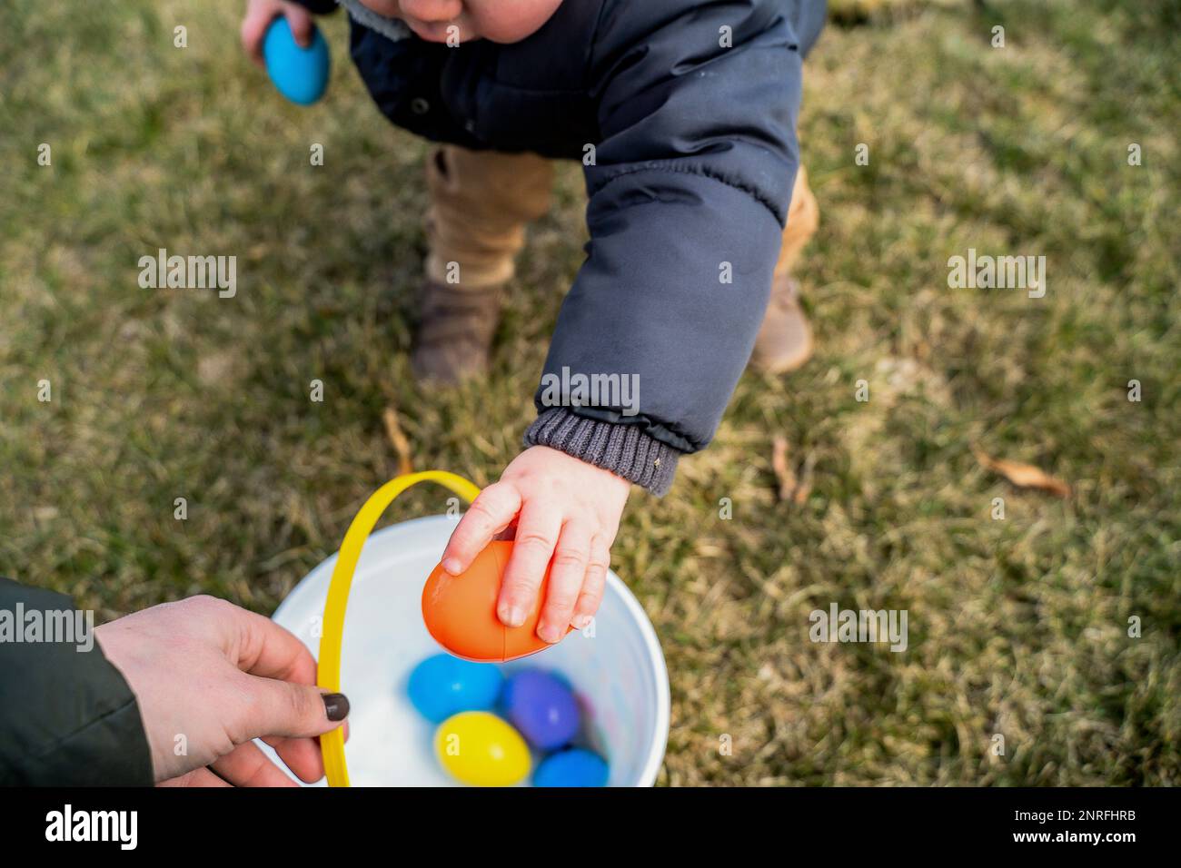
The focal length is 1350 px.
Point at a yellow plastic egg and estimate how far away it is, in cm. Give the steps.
Location: (482, 750)
Edges: (437, 731), (528, 769)
Size in pixels = sqrt((528 - 437)^2 + (769 - 731)^2) = 99 px
True size: about 5.5 cm
Distance from the camera = focal length * true size / size in pixels = 1350 * 5.5 / 99 = 75.0 cm
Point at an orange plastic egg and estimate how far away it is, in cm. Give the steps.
Location: (477, 611)
Edges: (431, 570), (534, 653)
Size in pixels = sqrt((534 - 431)^2 + (653 - 570)^2) = 132 px
True size: about 5.8 cm
Distance from the camera = focal length * true size / size in pixels = 1350 * 5.8 / 132 = 59.3 cm
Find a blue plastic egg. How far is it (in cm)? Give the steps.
Location: (452, 686)
Edges: (408, 690), (503, 683)
Size in pixels = sqrt((503 - 408)^2 + (690 - 683)^2) = 95 px
True size: about 5.6 cm
Distance from the camera = focal length * true size / size in pixels = 1350 * 5.6 / 95 = 79.6 cm
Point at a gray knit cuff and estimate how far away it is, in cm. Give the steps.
Location: (607, 447)
Edges: (534, 421), (676, 471)
Size in pixels = sqrt((676 - 534)^2 + (471 - 421)^2) = 151 px
True size: about 6.8 cm
Distance from the camera = focal length * true size / size in pixels = 1350 * 6.8 / 151 = 60.8 cm
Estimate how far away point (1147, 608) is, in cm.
82.5
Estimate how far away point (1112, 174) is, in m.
1.02
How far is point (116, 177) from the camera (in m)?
1.04
